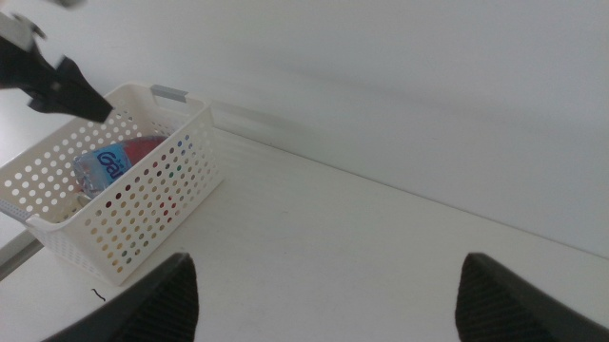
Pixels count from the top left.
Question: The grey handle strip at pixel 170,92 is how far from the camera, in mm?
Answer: Maybe 634 mm.

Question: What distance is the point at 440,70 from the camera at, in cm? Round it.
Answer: About 46 cm from the camera.

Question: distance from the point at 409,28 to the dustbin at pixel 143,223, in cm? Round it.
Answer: Close to 40 cm.

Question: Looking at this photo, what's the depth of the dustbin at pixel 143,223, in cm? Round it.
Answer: It's 56 cm away.

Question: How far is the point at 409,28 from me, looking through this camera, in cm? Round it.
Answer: Close to 44 cm.

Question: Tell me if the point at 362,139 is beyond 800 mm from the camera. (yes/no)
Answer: no

